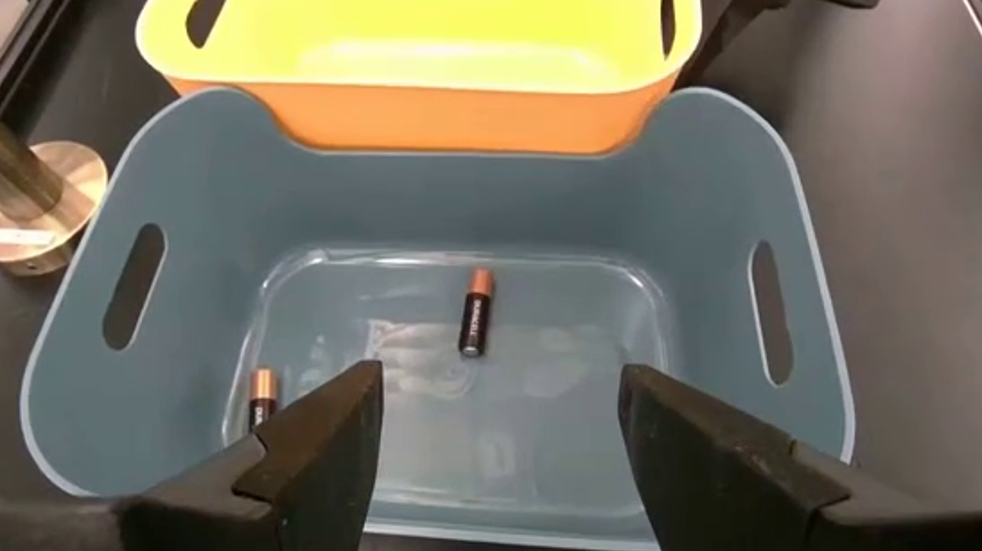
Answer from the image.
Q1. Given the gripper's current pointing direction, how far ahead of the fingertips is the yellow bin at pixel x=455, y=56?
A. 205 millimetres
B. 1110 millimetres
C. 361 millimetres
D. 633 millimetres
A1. C.

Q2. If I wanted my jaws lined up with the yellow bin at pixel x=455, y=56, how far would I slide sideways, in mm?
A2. Left 8 millimetres.

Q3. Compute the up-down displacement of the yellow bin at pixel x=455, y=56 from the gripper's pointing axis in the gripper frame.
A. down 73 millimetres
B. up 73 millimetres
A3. B.

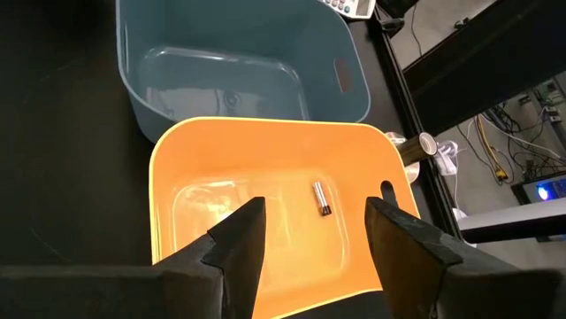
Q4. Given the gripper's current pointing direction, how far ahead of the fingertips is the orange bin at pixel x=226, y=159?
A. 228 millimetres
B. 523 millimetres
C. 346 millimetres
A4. A.

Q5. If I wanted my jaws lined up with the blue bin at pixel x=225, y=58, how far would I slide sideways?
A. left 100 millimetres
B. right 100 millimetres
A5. A.

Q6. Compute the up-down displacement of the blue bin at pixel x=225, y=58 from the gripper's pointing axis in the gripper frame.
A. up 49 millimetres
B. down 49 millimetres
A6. A.

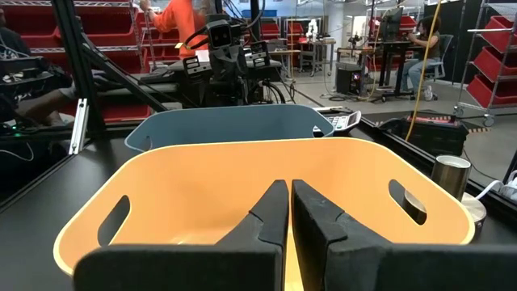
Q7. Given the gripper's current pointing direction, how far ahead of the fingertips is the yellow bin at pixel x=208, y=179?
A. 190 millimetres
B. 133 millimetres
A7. A.

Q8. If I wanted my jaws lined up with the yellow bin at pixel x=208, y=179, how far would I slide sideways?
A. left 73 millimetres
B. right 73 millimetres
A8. A.

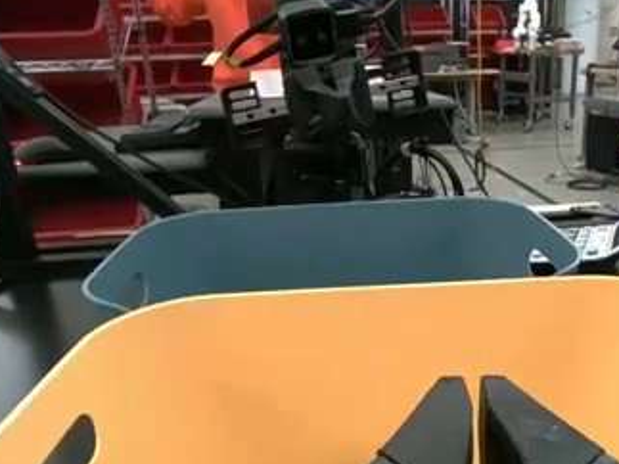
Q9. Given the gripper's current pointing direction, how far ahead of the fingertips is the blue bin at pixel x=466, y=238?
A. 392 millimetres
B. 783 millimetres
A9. A.

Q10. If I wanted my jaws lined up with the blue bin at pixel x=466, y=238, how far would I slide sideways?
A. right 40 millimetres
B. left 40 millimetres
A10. A.

